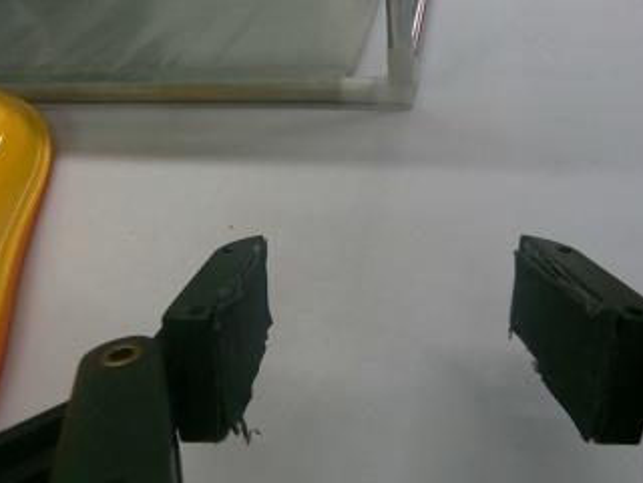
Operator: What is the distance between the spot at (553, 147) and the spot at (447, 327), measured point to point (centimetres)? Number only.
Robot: 9.2
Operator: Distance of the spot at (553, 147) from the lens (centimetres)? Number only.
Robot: 16.8
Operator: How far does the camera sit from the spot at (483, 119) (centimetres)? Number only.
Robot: 18.5
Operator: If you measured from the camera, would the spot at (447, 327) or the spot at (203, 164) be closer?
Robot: spot at (447, 327)
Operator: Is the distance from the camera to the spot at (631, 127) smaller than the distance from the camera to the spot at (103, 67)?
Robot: Yes.
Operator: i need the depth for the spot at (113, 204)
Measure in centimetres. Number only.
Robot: 19.2
